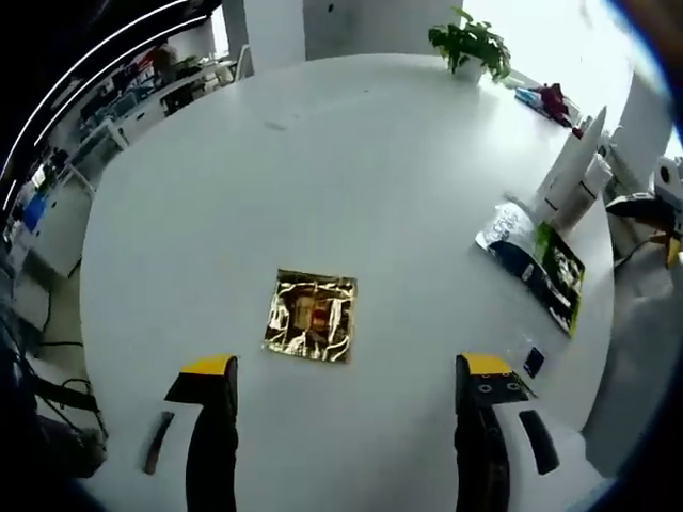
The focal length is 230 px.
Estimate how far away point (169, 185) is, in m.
0.259
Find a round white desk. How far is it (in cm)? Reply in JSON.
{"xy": [320, 170], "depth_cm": 24.8}
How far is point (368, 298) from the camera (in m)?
0.167
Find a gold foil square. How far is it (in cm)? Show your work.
Pixel: (311, 316)
Edge pixels: (270, 308), (353, 322)
Size in pixels = √((353 - 270)² + (322 - 308)²) = 84 px
Actual size ≈ 6.3 cm
Distance = focal length · actual size / size in pixels = 230 · 6.3 / 84 = 17.2 cm
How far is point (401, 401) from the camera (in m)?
0.126
